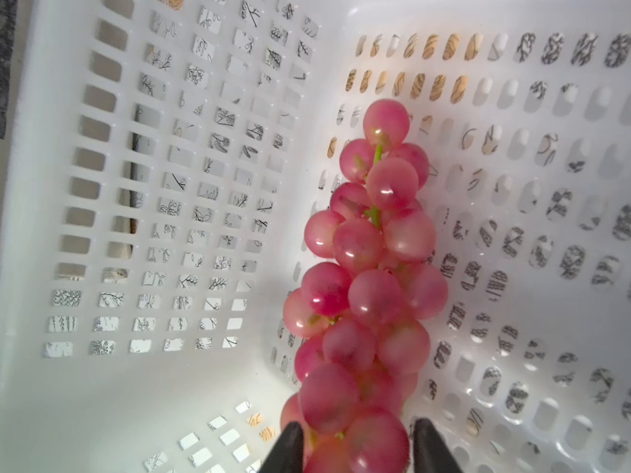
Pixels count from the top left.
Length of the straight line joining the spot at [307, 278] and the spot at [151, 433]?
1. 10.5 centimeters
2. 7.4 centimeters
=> 1. 10.5 centimeters
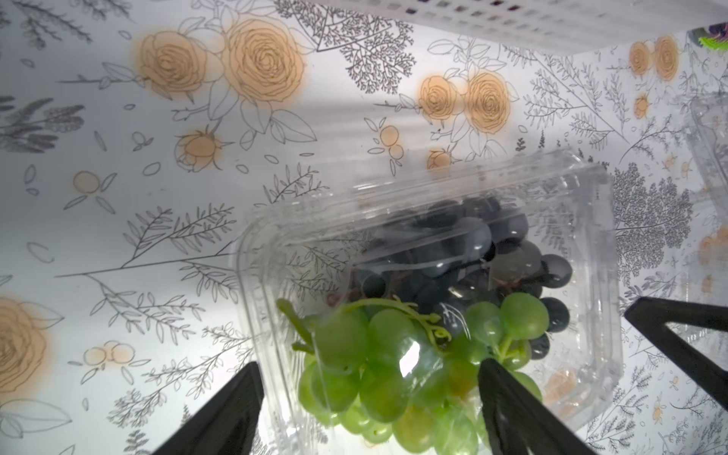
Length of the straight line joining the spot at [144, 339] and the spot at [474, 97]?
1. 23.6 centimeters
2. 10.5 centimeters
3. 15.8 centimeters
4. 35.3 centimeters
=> 1. 23.6 centimeters
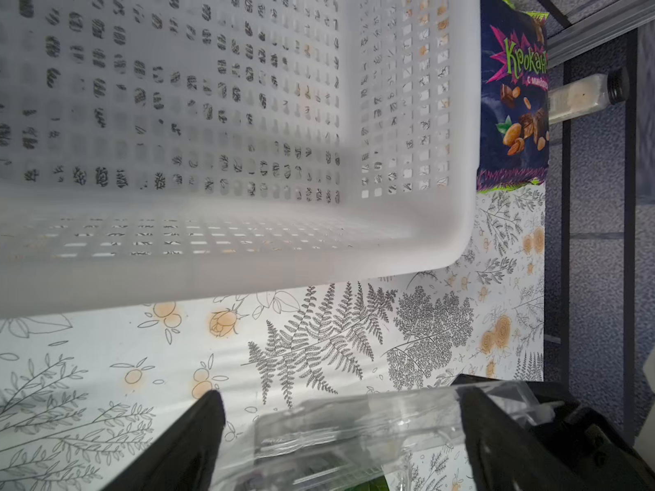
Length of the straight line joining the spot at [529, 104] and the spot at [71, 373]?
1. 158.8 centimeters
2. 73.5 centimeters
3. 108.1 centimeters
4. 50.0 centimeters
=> 4. 50.0 centimeters
